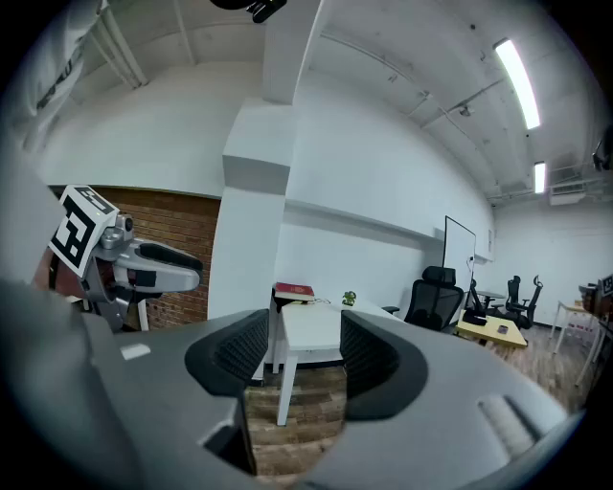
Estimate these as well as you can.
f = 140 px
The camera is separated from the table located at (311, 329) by 0.65 meters.
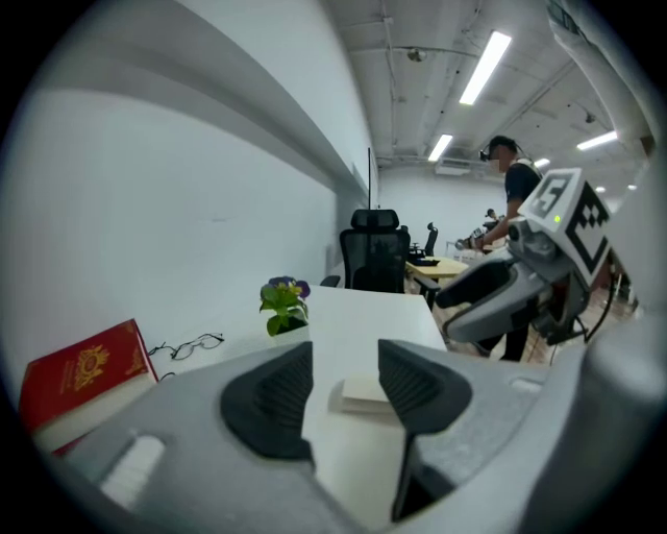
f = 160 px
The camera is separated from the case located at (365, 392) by 0.18 meters.
